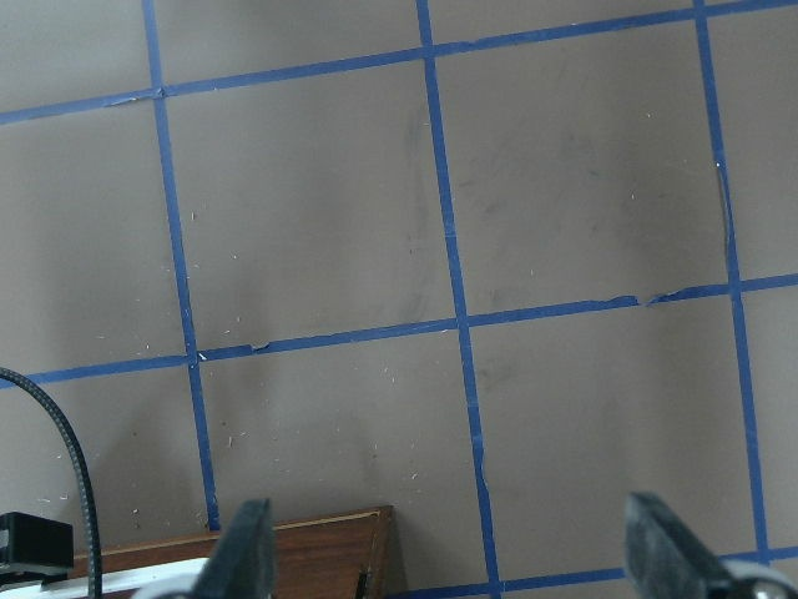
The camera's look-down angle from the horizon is 87 deg.
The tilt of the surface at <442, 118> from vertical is 90 deg.
